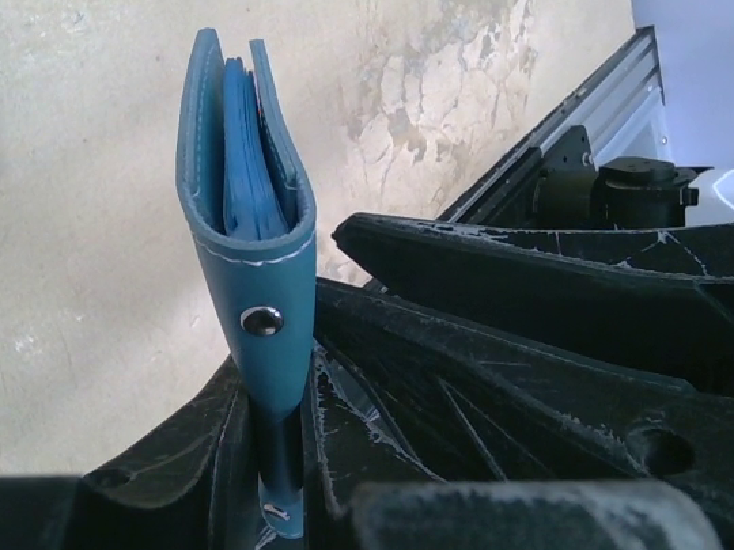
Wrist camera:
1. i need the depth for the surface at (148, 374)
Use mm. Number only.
328
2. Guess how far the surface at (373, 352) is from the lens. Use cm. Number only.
13.1
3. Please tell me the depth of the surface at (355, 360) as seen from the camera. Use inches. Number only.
5.4
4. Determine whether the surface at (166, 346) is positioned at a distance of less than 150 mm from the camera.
nope
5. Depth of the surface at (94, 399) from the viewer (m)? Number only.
0.307
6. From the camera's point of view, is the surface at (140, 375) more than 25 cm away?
yep
